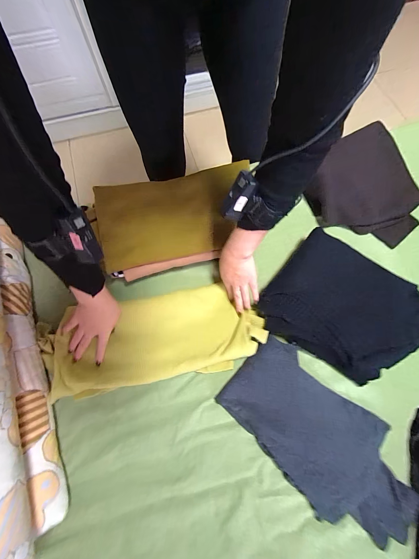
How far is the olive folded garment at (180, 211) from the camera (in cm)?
50.5
